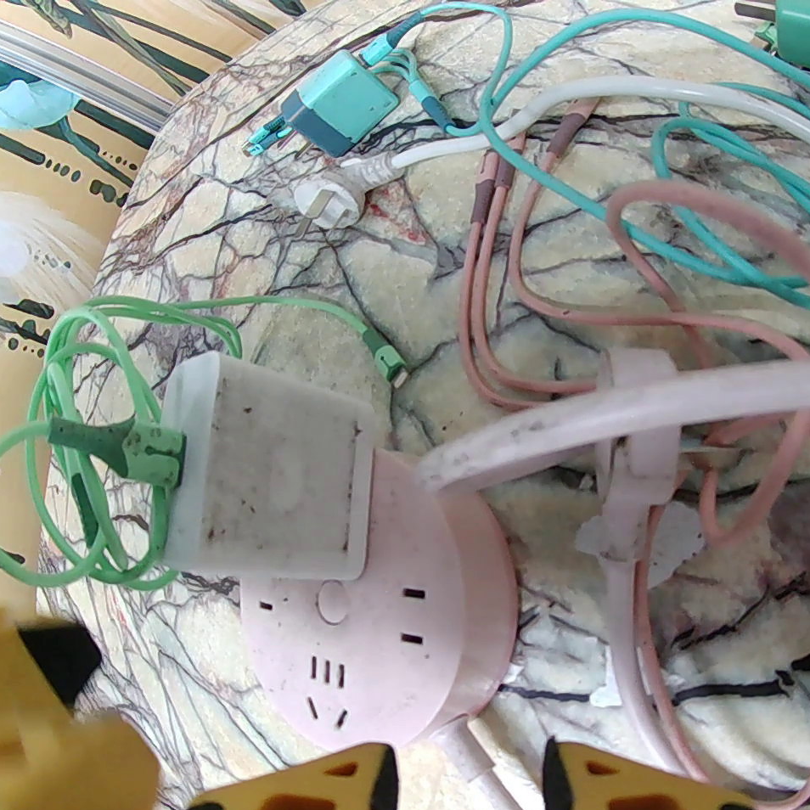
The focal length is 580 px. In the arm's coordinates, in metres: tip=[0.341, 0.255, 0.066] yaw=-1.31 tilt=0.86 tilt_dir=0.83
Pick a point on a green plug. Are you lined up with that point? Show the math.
Green plug: at (141, 451)
Going straight down, the gripper lands at: (603, 667)
Offset right in the picture ≈ -0.074 m
Offset up in the picture ≈ 0.051 m
Picture right, in the arm's axes = (cos(yaw), sin(yaw)) = (cos(-1.31), sin(-1.31)) = (0.258, -0.966)
Picture up, in the arm's axes = (-sin(yaw), cos(yaw)) = (0.966, 0.258)
Move = offset right × picture right + offset up × picture up = -0.074 × (0.258, -0.966) + 0.051 × (0.966, 0.258) = (0.030, 0.085) m
Goal = tip + move = (0.341, 0.255) + (0.030, 0.085) = (0.371, 0.340) m
Length of the move = √(0.030² + 0.085²) = 0.090 m
Lined up (within 0.02 m)? 0.090 ≥ 0.02, so no
